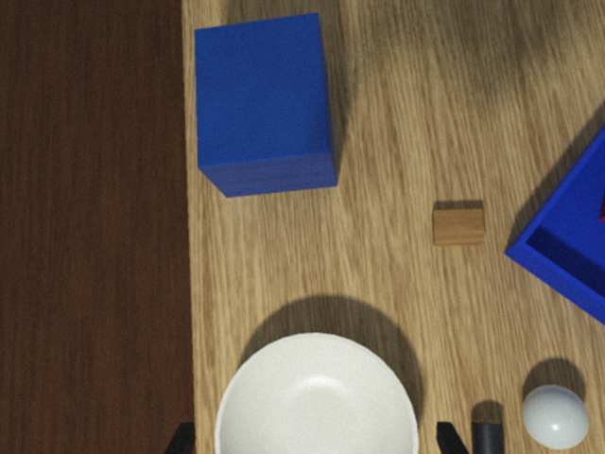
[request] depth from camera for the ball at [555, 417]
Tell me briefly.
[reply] The camera depth at the ball at [555, 417] is 331 mm.
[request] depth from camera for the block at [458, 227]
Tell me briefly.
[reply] The camera depth at the block at [458, 227] is 391 mm.
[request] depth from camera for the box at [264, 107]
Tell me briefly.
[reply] The camera depth at the box at [264, 107] is 364 mm.
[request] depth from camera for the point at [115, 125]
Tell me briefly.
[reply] The camera depth at the point at [115, 125] is 1284 mm.
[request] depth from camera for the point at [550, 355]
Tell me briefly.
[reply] The camera depth at the point at [550, 355] is 376 mm.
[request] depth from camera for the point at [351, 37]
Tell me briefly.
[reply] The camera depth at the point at [351, 37] is 452 mm.
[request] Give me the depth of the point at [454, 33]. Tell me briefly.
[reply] The depth of the point at [454, 33] is 440 mm.
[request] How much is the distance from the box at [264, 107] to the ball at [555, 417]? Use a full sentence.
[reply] The ball at [555, 417] lies at a distance from the box at [264, 107] of about 274 mm.
